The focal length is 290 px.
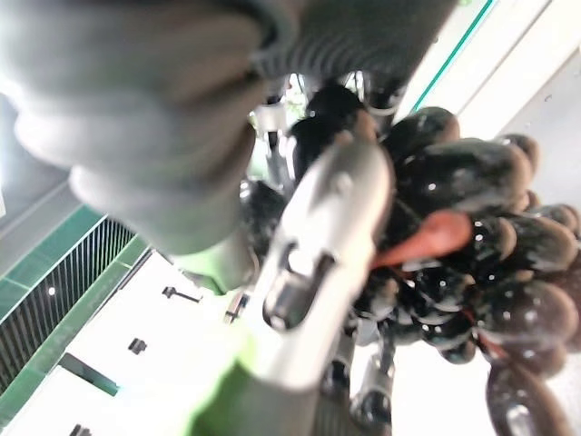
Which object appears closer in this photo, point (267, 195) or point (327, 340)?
point (327, 340)

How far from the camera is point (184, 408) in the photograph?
0.068 meters

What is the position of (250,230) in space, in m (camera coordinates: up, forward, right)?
(0.000, 0.108, -0.010)

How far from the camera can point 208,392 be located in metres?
0.067

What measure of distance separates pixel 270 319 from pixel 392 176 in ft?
0.175

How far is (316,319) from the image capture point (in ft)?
0.227

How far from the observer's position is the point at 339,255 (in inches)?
2.81

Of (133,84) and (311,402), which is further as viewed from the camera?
(311,402)

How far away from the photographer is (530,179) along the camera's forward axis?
0.089 m

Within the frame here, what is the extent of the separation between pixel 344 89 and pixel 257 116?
49 millimetres

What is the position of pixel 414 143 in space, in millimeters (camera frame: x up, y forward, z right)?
(30, 99, 47)

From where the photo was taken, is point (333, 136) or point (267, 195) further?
point (267, 195)

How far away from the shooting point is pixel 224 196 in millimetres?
65

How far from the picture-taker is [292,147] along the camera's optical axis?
9.4 cm

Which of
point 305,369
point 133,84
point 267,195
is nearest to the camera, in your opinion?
point 133,84

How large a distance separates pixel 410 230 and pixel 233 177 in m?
0.058

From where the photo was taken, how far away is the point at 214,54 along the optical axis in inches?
1.83

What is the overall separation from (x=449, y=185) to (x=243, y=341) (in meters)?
0.073

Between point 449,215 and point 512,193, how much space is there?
1.8cm

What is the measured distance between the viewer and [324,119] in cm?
9.0

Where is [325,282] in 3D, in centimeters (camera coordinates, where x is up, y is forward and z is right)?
(-1.2, 7.1, 1.2)

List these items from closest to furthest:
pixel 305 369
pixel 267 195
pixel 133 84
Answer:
pixel 133 84, pixel 305 369, pixel 267 195

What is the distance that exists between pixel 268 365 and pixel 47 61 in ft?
0.220
